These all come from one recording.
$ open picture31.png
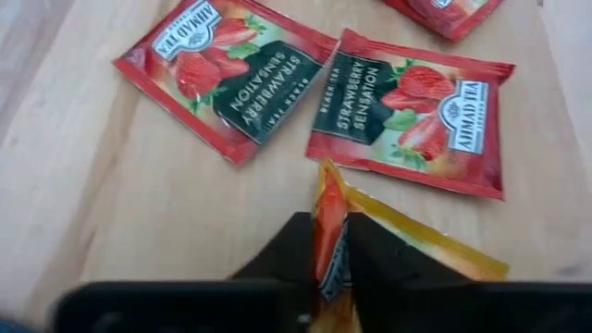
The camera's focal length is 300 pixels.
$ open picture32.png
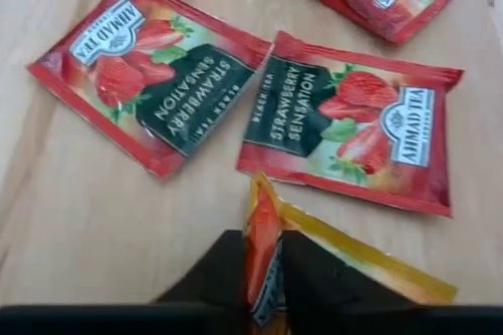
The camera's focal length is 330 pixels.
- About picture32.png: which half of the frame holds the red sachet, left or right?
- right
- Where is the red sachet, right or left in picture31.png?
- right
